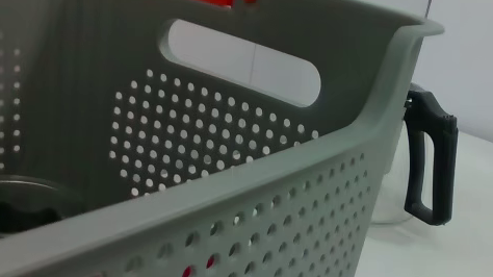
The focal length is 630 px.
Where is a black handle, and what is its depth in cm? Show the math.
Pixel: (426, 118)
Edge pixels: (431, 93), (431, 224)
Size in pixels = 224 - 93 = 131 px
Actual size ≈ 10.7 cm
Depth = focal length * actual size / size in pixels = 630 * 10.7 / 131 = 51.5 cm
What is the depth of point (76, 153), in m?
0.42
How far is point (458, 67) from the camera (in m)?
0.89
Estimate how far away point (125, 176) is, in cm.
42.6
